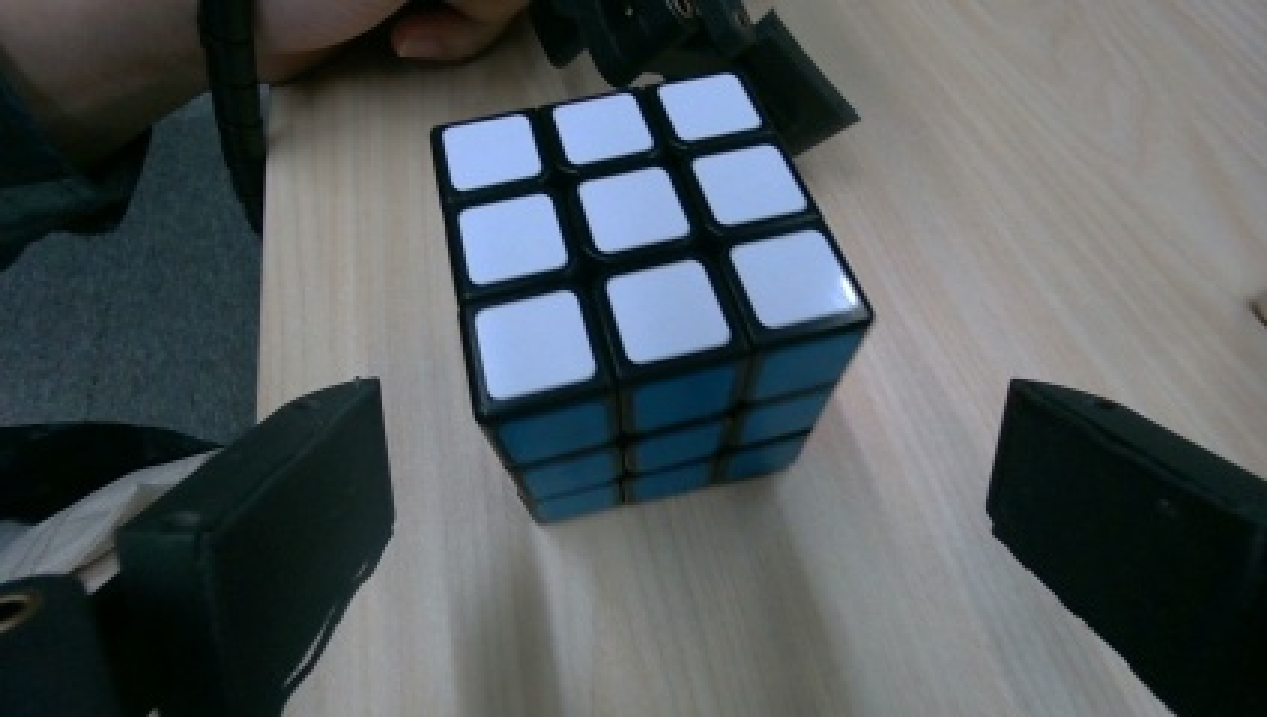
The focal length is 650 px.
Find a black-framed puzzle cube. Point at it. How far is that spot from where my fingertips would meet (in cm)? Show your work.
Where the fingertips would meet: at (683, 395), depth ≈ 11.2 cm
Black-framed puzzle cube: at (667, 312), depth ≈ 8.9 cm
Ahead = object depth − fingertip depth = 8.9 − 11.2 = -2.3 cm
Right of the fingertips ≈ -0.4 cm
Down from the fingertips ≈ -1.3 cm
Straight-line distance = √(ahead² + right² + down²) = √((-2.3)² + (-0.4)² + (-1.3)²) = 2.7 cm
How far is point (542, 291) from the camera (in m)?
0.09
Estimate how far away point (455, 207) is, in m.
0.10
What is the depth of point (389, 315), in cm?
15.8
